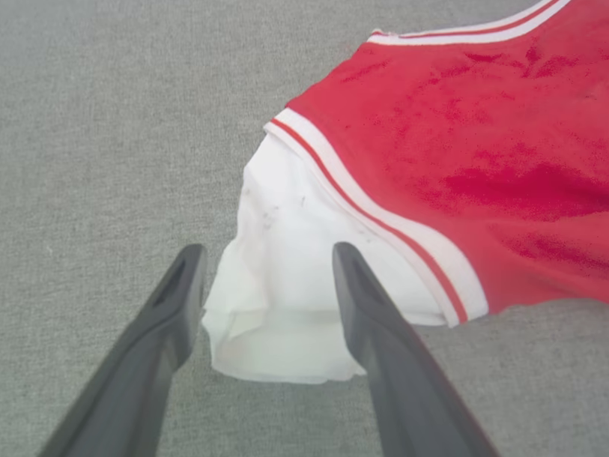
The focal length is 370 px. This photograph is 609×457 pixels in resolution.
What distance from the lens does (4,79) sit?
0.735ft

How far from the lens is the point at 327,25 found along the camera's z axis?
0.240m

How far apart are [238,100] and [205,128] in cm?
2.7

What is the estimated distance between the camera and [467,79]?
0.214 m

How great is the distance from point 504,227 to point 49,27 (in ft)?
1.023

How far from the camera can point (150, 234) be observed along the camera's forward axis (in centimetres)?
18.2

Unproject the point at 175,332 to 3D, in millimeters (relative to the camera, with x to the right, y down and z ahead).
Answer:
(-28, 23, 79)

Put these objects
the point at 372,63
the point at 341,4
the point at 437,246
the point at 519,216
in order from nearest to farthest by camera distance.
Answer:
the point at 437,246 → the point at 519,216 → the point at 372,63 → the point at 341,4

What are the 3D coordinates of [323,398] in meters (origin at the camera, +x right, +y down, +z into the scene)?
(0.008, 0.074, 0.159)

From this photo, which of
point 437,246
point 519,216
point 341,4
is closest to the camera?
point 437,246

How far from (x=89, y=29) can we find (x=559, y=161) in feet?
0.968

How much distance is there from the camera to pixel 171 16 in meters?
0.246

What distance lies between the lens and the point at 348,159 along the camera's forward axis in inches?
7.25

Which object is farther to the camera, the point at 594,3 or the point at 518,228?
the point at 594,3

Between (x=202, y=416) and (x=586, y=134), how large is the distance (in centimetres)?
21.8

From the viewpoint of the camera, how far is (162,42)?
9.21 inches

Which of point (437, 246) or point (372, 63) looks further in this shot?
point (372, 63)

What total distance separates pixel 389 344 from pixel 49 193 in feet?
0.648

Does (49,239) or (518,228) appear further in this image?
(49,239)

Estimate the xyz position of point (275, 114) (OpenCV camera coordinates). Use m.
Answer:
(-0.017, -0.065, 0.209)

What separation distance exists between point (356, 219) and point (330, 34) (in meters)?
0.142

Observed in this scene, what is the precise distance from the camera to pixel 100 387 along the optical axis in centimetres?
6.2

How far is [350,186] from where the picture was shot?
0.575 ft
